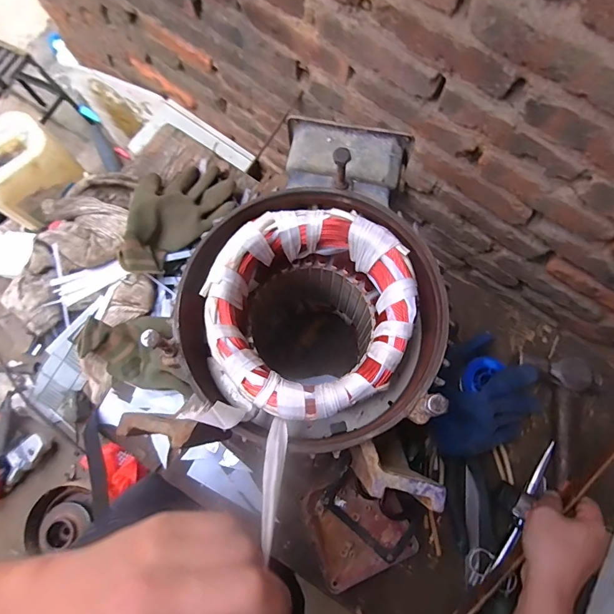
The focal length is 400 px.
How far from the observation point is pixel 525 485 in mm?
514

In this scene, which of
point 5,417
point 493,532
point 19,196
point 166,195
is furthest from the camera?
point 5,417

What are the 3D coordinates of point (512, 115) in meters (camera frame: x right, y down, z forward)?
(0.287, -0.267, 0.550)

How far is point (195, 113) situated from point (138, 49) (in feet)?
0.631

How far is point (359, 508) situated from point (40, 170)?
1293mm

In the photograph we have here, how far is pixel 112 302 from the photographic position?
22.72 inches

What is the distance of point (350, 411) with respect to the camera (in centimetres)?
35.7

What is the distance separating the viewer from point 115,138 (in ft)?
4.891

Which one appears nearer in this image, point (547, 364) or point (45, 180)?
point (547, 364)

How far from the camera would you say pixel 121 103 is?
129.6cm

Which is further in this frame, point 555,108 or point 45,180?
point 45,180

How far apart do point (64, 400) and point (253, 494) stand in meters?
1.083

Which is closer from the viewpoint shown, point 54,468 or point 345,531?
point 345,531

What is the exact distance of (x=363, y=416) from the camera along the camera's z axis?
353mm

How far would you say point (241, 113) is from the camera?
0.999 metres

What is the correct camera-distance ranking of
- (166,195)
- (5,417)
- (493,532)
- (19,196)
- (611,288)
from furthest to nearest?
(5,417), (19,196), (611,288), (166,195), (493,532)

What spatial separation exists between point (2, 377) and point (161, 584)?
1520 millimetres

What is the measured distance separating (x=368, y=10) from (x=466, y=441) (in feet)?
1.978

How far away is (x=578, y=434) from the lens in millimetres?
527

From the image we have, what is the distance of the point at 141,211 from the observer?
22.24 inches

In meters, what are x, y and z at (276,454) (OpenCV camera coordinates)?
(-0.022, 0.106, 0.282)

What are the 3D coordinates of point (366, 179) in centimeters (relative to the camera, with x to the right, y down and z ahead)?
(5.4, -11.6, 36.0)

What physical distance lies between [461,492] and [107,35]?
4.507 ft
